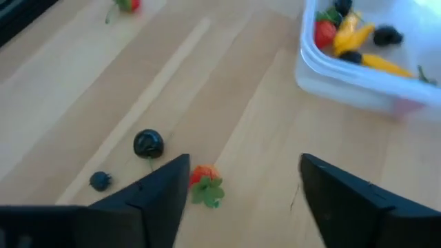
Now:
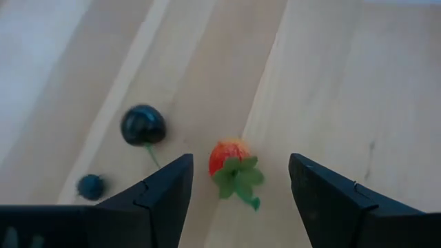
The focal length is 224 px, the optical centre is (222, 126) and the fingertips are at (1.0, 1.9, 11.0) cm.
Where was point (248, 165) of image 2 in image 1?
[215, 184]
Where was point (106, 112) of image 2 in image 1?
[121, 129]
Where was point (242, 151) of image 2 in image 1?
[213, 174]
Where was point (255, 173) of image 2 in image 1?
[218, 190]
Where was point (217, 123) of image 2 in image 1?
[200, 152]
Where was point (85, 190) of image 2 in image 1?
[96, 181]
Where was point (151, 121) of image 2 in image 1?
[155, 142]
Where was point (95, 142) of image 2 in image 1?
[109, 149]
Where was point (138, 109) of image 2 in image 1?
[148, 132]
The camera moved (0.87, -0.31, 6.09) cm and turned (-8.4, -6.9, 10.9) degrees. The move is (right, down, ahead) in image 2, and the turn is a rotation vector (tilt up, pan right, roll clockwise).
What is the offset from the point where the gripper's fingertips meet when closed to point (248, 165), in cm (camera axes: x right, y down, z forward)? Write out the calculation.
Same point in image 1: (215, 184)
Lens distortion: small
With the camera's turn undone = (215, 184) rotated by (8.4, 6.9, -10.9) degrees = (250, 148)
Parallax in y = 148 − 165 = -17 px
Pixels from centre = 148 − 126 = 22 px
Depth = (focal length × move down − pixels from centre × move ahead) ÷ parallax = (224 × (-0.31) − 22 × 6.09) ÷ (-17) = (-69.44 − 133.98) ÷ (-17) = -203.42 ÷ (-17) = 12.0 cm
Right of the camera = (x − centre x) × depth ÷ focal length = (248 − 222) × 12.0 ÷ 224 = 1.4 cm
Down from the camera = (y − centre y) × depth ÷ focal length = (165 − 126) × 12.0 ÷ 224 = 2.1 cm
From the fingertips = (right, down, depth) − fingertips = (1.4, 2.1, 12.0) − (1.0, 1.9, 11.0) = (0.4, 0.2, 1.0) cm
If I closed now, would that point be between the fingertips? maybe
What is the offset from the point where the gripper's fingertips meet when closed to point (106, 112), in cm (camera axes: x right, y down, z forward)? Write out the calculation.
Same point in image 1: (121, 129)
Lens distortion: small
With the camera's turn undone = (121, 129) rotated by (8.4, 6.9, -10.9) degrees = (151, 113)
Parallax in x = 151 − 106 = 45 px
Pixels from centre = 151 − 222 = -71 px
Depth = (focal length × move right − pixels from centre × move ahead) ÷ parallax = (224 × 0.87 − (-71) × 6.09) ÷ 45 = (194.88 − (-432.39)) ÷ 45 = 627.27 ÷ 45 = 13.9 cm
Right of the camera = (x − centre x) × depth ÷ focal length = (106 − 222) × 13.9 ÷ 224 = -7.2 cm
Down from the camera = (y − centre y) × depth ÷ focal length = (112 − 126) × 13.9 ÷ 224 = -0.9 cm
From the fingertips = (right, down, depth) − fingertips = (-7.2, -0.9, 13.9) − (1.0, 1.9, 11.0) = (-8.2, -2.8, 2.9) cm
If I closed now, would that point be between the fingertips? no
